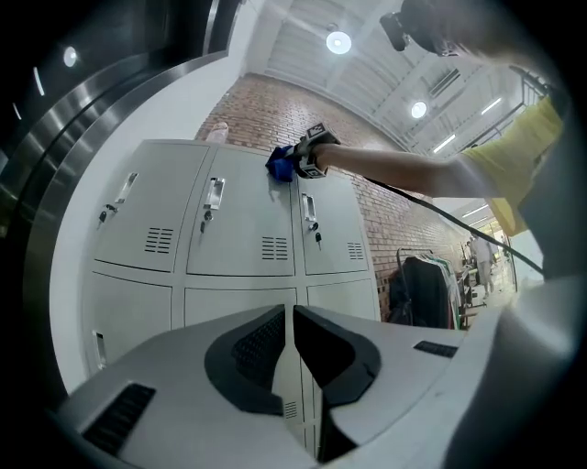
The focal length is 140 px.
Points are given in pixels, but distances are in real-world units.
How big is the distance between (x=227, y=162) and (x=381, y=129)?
16.326 feet

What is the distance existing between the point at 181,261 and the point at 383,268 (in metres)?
1.331

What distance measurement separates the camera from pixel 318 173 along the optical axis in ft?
1.254

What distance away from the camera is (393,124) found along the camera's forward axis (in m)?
3.219

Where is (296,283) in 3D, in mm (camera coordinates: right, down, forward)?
(8, 125, 339)

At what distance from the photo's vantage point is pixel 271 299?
0.303m

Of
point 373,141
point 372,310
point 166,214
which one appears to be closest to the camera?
point 166,214

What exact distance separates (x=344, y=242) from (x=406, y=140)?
6119 millimetres

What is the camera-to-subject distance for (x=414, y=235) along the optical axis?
1.507 m

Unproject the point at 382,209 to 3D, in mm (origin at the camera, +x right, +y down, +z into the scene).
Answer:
(997, -281, 1372)

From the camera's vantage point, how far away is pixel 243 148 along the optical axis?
43.4 cm

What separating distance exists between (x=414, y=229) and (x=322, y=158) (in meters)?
2.020

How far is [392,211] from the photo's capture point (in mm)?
1450

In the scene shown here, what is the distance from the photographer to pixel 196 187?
328mm

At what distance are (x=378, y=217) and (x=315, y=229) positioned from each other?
120.0cm

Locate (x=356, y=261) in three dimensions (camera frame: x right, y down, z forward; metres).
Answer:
(0.213, 0.092, 0.439)

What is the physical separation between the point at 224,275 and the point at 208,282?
0.038 m

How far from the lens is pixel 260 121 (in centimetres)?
118.4

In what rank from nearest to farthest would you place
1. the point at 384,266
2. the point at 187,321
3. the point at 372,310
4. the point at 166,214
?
the point at 187,321 < the point at 166,214 < the point at 372,310 < the point at 384,266

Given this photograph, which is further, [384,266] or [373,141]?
[373,141]

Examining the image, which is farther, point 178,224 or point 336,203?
point 336,203

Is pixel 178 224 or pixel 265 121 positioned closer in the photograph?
pixel 178 224

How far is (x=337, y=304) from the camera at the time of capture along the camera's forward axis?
1.176ft
